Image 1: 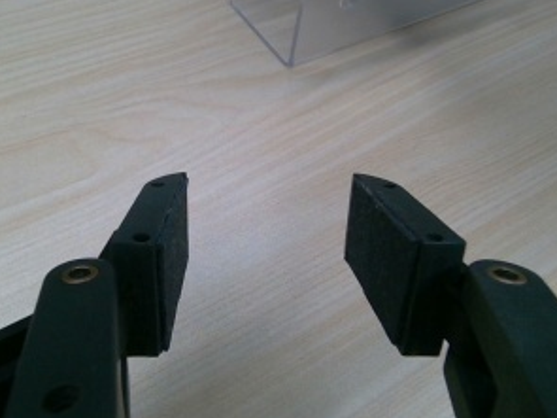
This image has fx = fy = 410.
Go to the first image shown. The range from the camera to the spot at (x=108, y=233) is 15.3 centimetres.
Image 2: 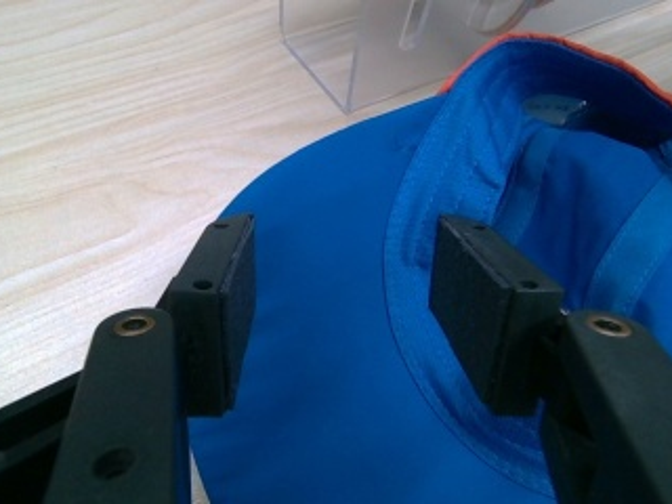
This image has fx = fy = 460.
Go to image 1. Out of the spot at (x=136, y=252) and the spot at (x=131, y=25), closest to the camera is the spot at (x=136, y=252).
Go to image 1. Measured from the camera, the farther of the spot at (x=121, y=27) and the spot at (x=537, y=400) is the spot at (x=121, y=27).
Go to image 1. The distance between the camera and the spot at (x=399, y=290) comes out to 8.7 centimetres.
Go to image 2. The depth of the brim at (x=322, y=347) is 14.0 centimetres.
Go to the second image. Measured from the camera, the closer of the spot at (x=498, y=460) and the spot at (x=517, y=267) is the spot at (x=517, y=267).
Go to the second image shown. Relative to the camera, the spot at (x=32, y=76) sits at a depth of 21.0 centimetres.
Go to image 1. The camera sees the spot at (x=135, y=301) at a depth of 7.8 centimetres.
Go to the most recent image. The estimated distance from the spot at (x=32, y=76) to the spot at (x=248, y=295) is 19.3 centimetres.
